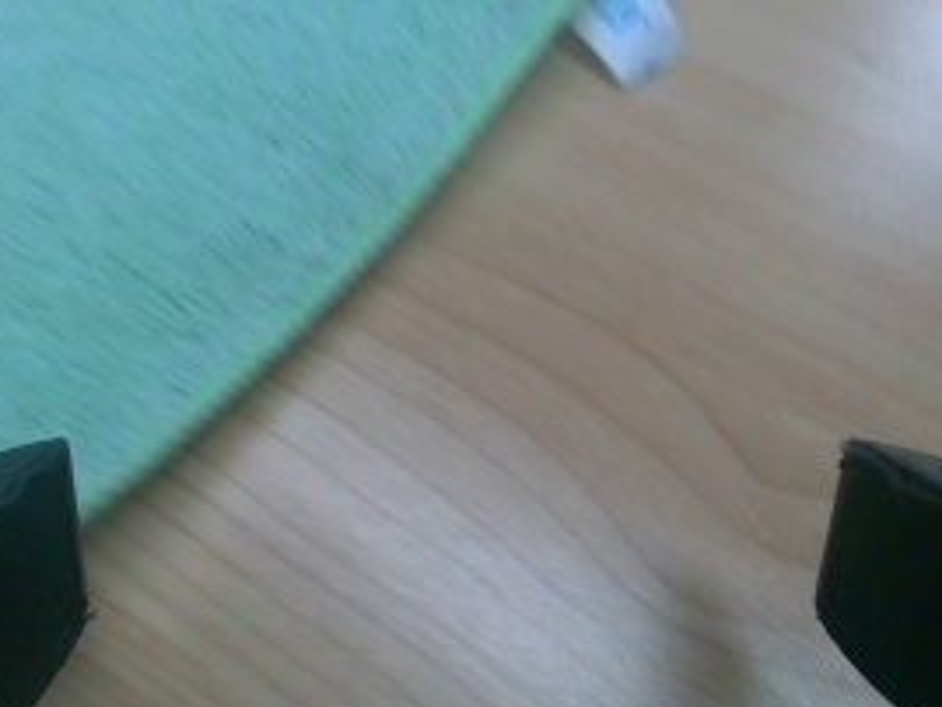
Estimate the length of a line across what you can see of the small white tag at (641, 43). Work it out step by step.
Real size ~ 2.2 cm
Edges: (583, 43), (681, 43)
Size in pixels = 681 - 583 = 98 px
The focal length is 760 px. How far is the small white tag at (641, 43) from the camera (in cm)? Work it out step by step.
Distance = focal length * real size / size in pixels = 760 * 2.2 / 98 = 17.1 cm
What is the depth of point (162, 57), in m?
0.171
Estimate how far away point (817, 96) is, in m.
0.163
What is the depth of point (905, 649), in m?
0.075
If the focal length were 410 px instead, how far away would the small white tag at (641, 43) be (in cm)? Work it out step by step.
Distance = focal length * real size / size in pixels = 410 * 2.2 / 98 = 9.2 cm
